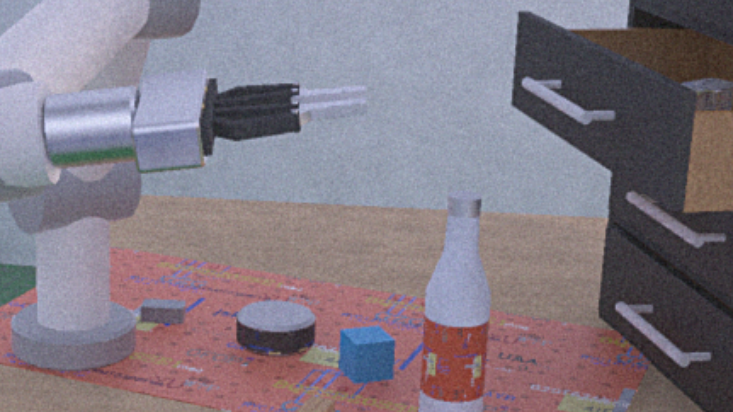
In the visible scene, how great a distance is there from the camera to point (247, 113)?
109.0 cm

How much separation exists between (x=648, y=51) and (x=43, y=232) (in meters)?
0.67

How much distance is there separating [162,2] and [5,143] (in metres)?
0.33

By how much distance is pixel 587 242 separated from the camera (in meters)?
2.02

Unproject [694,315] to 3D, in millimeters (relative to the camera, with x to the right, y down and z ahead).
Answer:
(321, 108, 1500)

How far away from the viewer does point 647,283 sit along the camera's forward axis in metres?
1.60

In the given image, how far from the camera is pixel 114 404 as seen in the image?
1455mm

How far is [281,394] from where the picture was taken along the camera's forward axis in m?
1.50

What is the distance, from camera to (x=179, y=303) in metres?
1.67

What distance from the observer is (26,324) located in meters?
1.54

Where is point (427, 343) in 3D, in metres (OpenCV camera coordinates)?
(0.056, 0.127, 1.400)

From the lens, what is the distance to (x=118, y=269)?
182.5 cm
